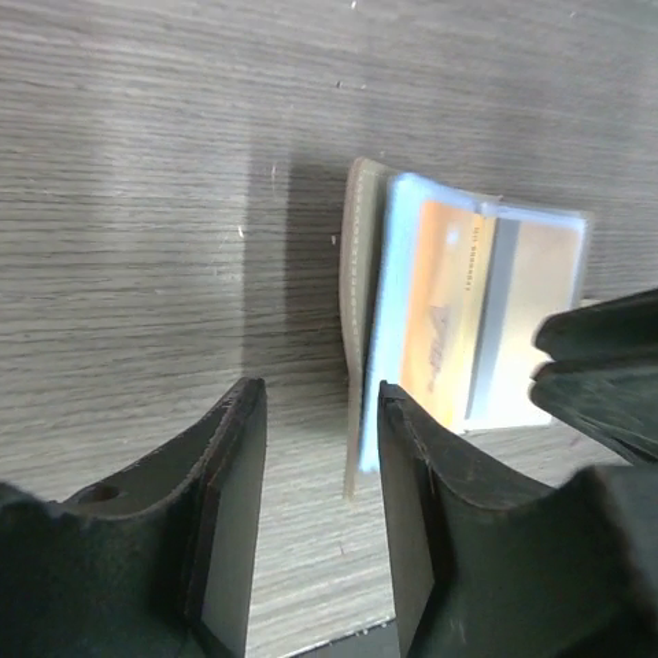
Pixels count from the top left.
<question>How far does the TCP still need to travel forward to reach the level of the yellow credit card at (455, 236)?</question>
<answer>I'd say 7 centimetres.</answer>
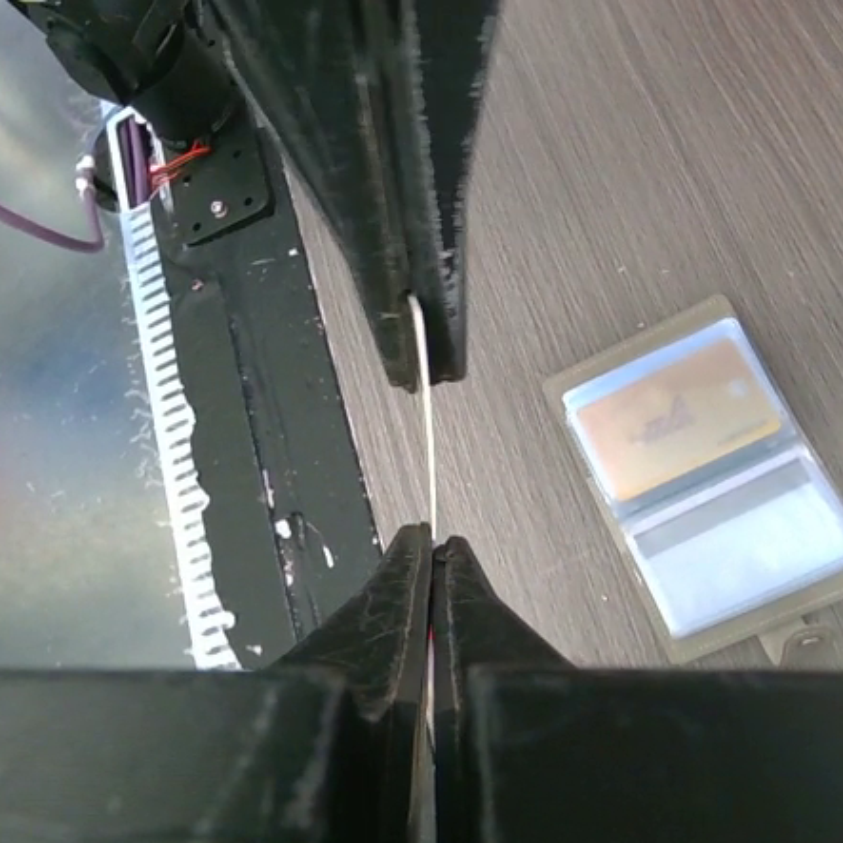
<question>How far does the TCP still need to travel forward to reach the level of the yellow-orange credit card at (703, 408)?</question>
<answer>I'd say 17 centimetres.</answer>
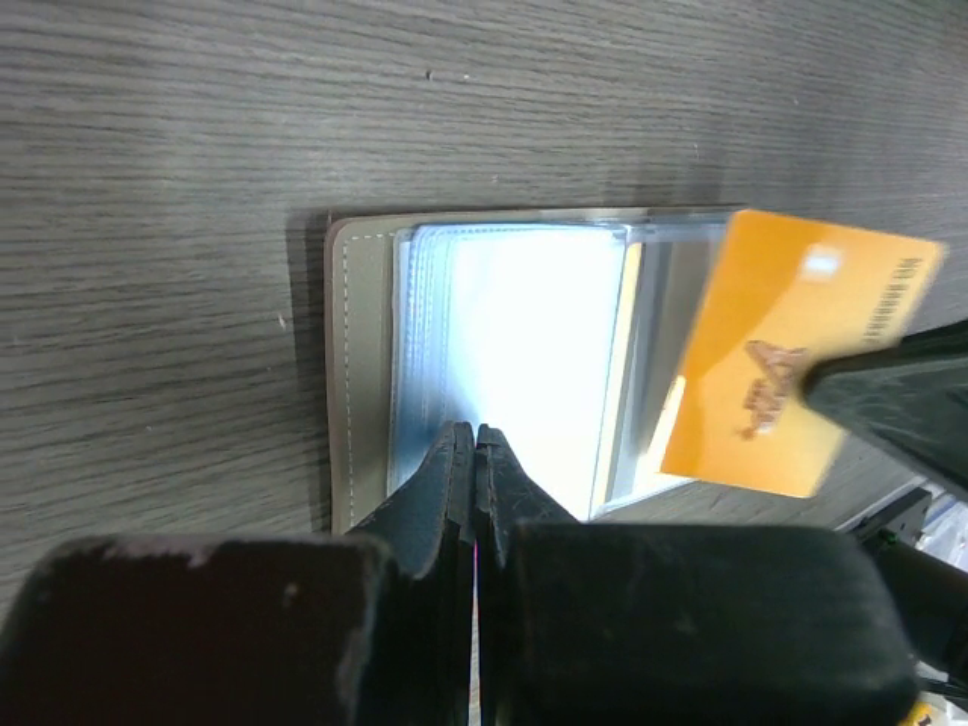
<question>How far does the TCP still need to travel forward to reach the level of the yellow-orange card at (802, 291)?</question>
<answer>I'd say 3 centimetres.</answer>
